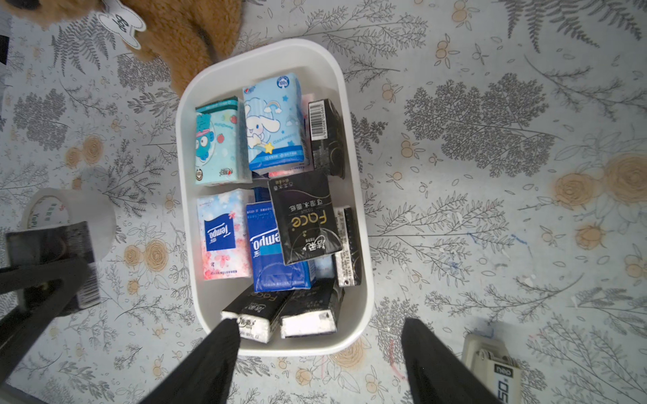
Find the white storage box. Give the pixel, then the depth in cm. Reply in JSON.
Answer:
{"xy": [265, 52], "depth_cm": 19.5}

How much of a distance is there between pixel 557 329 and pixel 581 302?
30 mm

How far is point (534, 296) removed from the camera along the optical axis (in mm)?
201

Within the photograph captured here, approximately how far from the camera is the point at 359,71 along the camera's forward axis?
0.242 m

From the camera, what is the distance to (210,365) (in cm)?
7.2

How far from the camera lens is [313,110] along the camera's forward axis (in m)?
0.198

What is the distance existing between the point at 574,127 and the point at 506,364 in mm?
196

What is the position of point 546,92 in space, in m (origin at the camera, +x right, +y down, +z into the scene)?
(0.203, -0.092, 0.203)

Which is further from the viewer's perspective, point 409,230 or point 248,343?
point 409,230

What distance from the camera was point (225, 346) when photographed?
83 millimetres

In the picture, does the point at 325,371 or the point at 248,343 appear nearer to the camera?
the point at 248,343

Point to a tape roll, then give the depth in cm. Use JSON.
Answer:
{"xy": [69, 210], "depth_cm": 27.5}

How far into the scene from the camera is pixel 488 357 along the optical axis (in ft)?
0.598

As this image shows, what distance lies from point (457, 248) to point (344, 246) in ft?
0.372

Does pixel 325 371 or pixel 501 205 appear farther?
pixel 325 371

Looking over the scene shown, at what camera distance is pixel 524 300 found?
203 mm

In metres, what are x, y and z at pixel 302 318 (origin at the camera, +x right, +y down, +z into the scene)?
(-0.014, 0.087, 0.180)

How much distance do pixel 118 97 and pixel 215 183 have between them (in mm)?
247

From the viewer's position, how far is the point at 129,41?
0.226 meters
